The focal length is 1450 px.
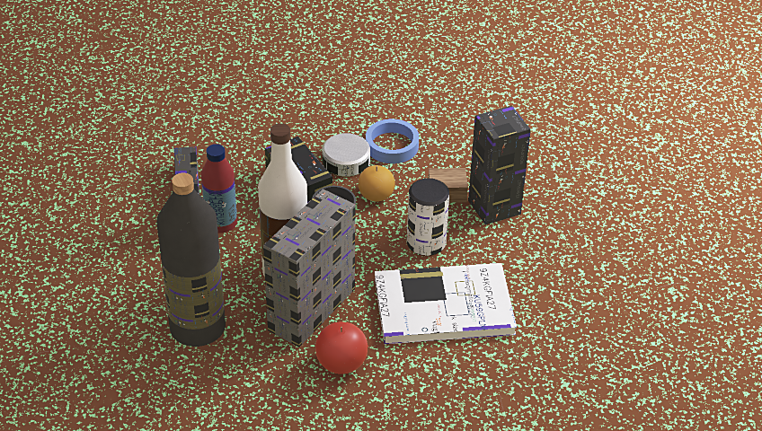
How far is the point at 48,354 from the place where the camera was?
7.367 ft

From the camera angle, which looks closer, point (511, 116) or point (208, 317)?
point (208, 317)

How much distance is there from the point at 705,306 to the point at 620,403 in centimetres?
26.0

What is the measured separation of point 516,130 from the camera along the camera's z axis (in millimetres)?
2356

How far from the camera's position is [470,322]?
7.493 feet

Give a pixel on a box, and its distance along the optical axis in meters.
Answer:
(310, 267), 2.181 meters

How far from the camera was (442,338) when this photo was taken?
2.281 meters

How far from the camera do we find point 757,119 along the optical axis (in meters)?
2.690

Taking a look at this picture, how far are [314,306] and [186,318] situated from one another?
0.199 meters

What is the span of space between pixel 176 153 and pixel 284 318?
446mm

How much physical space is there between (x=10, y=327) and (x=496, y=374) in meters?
0.767

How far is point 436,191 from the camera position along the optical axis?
2351 millimetres

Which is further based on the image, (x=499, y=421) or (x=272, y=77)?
(x=272, y=77)

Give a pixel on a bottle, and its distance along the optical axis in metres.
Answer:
(219, 188), 2.377 metres

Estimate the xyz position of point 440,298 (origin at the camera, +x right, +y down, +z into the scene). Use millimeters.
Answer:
(96, 133, 2321)

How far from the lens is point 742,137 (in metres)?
2.652

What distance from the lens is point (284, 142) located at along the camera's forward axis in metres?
2.179

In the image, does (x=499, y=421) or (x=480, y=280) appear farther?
(x=480, y=280)

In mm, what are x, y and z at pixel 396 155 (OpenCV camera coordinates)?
(28, -106, 2571)
